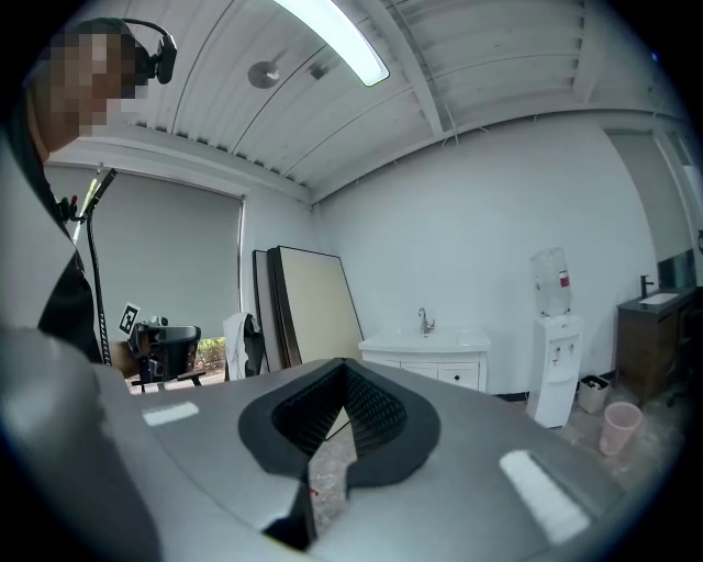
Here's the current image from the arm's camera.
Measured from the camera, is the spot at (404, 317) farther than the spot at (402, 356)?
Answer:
yes
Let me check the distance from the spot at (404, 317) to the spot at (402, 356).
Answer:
Somewhere around 0.56 m.
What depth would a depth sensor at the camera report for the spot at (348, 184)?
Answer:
Roughly 2.25 m from the viewpoint.
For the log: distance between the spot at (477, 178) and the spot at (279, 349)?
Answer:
Roughly 2.67 m.
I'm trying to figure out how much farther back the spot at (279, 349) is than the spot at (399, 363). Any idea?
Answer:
0.27 m farther.
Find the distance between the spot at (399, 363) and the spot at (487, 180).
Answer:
The distance is about 1.95 m.
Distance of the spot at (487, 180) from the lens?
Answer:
Roughly 1.23 m from the viewpoint.
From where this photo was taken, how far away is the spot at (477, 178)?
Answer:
Its depth is about 1.29 m.
